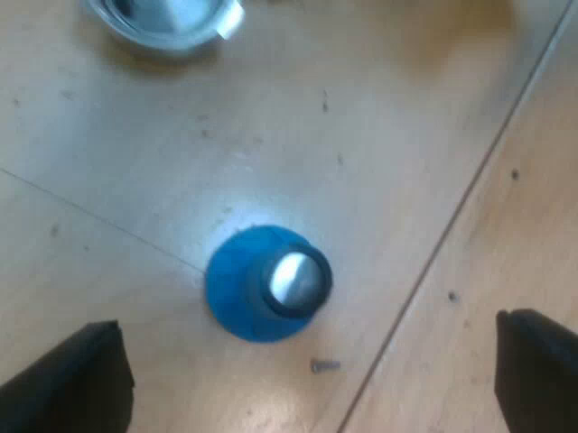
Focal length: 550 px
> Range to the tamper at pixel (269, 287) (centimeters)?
I'd say 16.6 cm.
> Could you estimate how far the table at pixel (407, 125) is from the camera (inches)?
It's 10.3 in away.
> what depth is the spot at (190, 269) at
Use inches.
Depth: 9.1 in.
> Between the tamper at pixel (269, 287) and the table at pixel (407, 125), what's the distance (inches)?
It's about 5.2 in.
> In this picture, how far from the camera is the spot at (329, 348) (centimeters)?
It's roughly 23.9 cm from the lens.
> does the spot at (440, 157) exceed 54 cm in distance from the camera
nope
